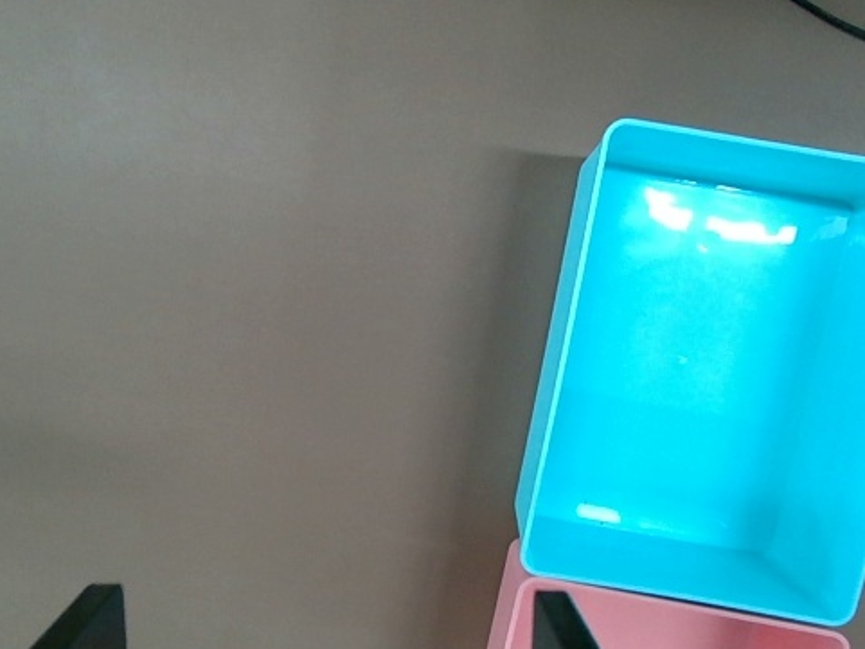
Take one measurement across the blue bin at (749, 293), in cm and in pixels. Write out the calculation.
True size ~ 32.3 cm
Opposite edges: (689, 599), (778, 144)
Apparent size = sqrt((778 - 689)**2 + (599 - 144)**2) = 464 px
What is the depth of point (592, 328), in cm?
57.4
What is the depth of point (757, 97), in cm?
54.2
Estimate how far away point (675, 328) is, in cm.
57.1
